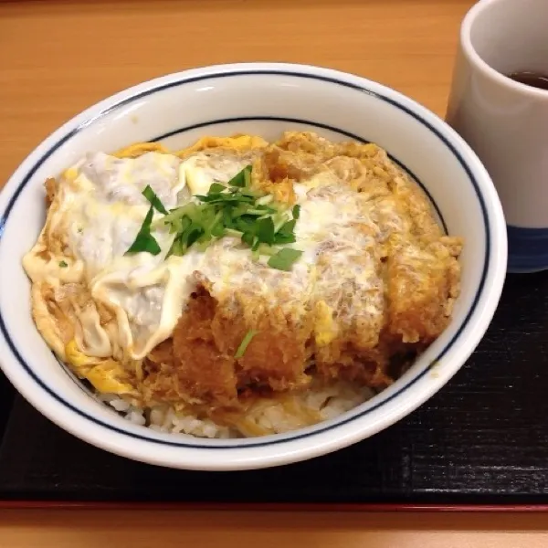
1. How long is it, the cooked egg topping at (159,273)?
about 137 mm
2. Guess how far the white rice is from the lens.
about 324 mm
